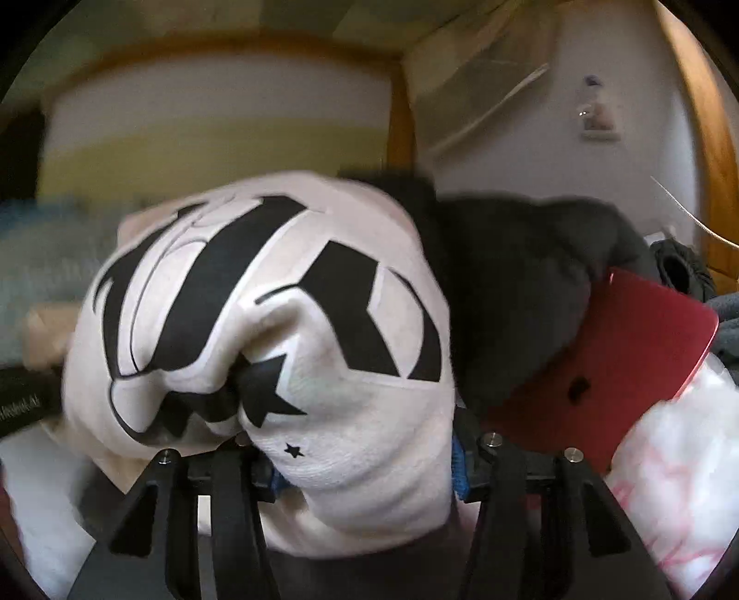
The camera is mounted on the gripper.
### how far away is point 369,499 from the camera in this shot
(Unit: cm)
The depth is 7 centimetres.

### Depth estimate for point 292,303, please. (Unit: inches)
Roughly 2 inches from the viewpoint.

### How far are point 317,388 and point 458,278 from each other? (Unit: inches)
Approximately 12 inches.

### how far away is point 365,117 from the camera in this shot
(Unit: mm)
Somewhere near 867 millimetres.

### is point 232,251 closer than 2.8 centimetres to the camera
no

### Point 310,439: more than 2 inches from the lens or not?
yes

